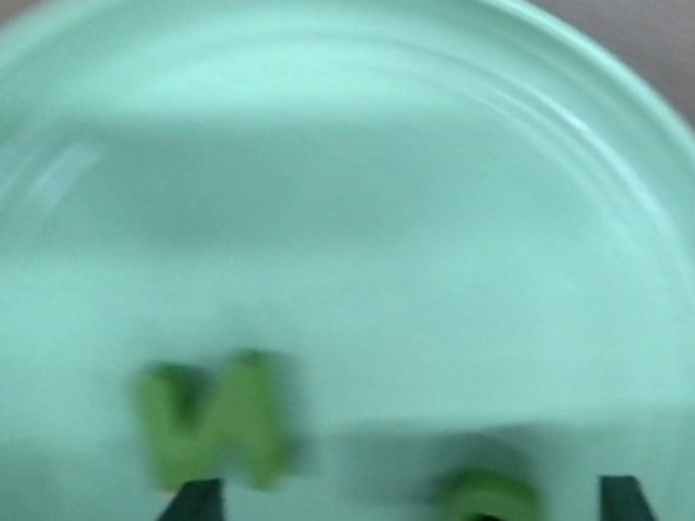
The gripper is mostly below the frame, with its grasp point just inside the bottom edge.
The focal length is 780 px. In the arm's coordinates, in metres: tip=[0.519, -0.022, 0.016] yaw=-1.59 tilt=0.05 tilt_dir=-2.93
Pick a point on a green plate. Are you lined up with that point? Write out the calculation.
Green plate: at (347, 161)
Spot straight below the gripper: (413, 466)
Offset right in the image ≈ -0.013 m
Offset up in the image ≈ 0.071 m
Image right, in the arm's axes = (cos(yaw), sin(yaw)) = (cos(-1.59), sin(-1.59)) = (-0.019, -1.000)
Image up, in the arm's axes = (-sin(yaw), cos(yaw)) = (1.000, -0.019)
Move = offset right × image right + offset up × image up = -0.013 × (-0.019, -1.000) + 0.071 × (1.000, -0.019) = (0.071, 0.012) m
Goal = tip + move = (0.519, -0.022) + (0.071, 0.012) = (0.590, -0.010) m
Length of the move = √(0.071² + 0.012²) = 0.072 m
Lined up (within 0.02 m)? 0.072 ≥ 0.02, so no
